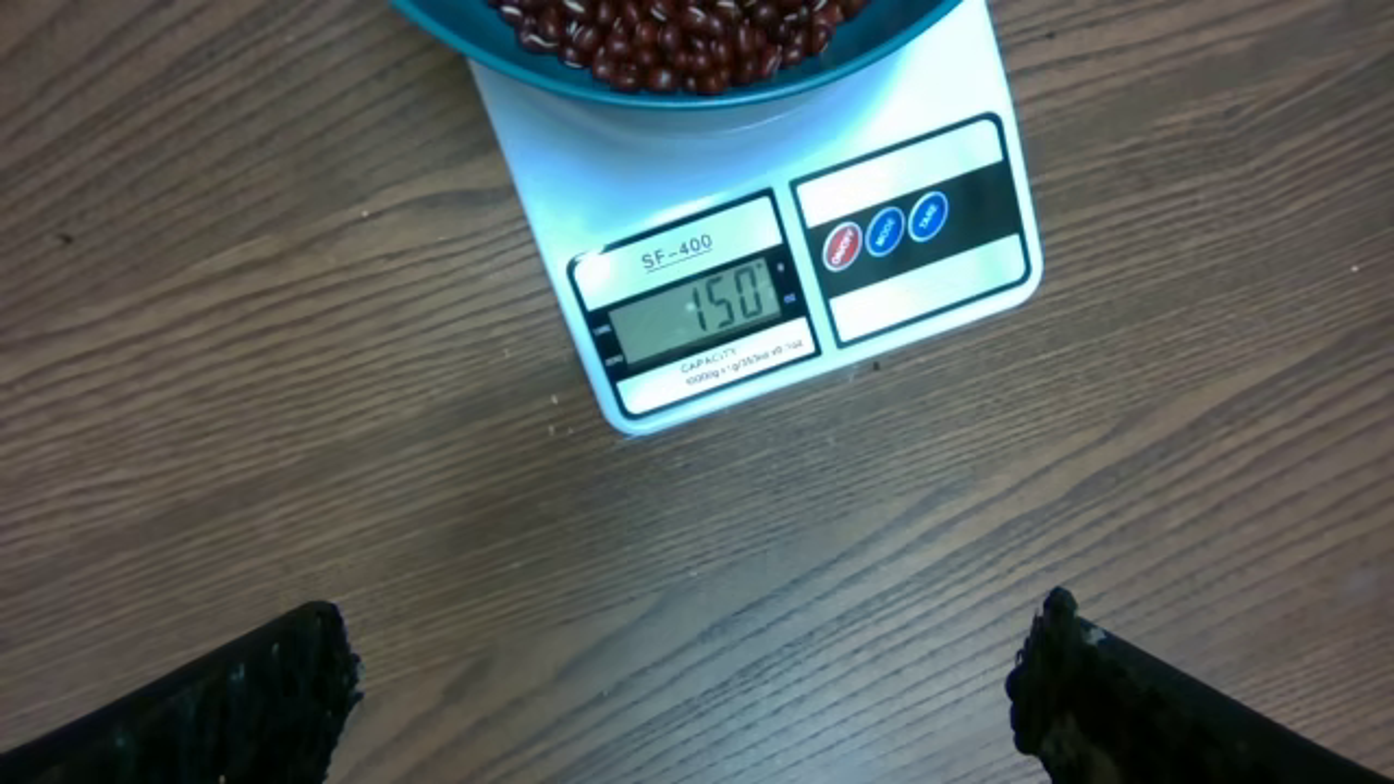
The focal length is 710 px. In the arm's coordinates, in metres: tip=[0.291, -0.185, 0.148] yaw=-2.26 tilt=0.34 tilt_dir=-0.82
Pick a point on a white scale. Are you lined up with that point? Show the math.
White scale: pixel (780, 236)
Spot straight below the gripper: (677, 436)
Gap right in the picture ~ 0.031 m
Gap up in the picture ~ 0.067 m
Picture right, in the arm's axes = (cos(yaw), sin(yaw)) = (cos(-2.26), sin(-2.26)) = (-0.636, -0.772)
Picture up, in the arm's axes = (-sin(yaw), cos(yaw)) = (0.772, -0.636)
Move = gap right * picture right + gap up * picture up = 0.031 * (-0.636, -0.772) + 0.067 * (0.772, -0.636) = (0.032, -0.067) m
Goal = tip + move = (0.291, -0.185) + (0.032, -0.067) = (0.323, -0.252) m
Distance to move = sqrt(0.032**2 + (-0.067)**2) = 0.074 m
Lined up (within 0.02 m)? 0.074 >= 0.02, so no
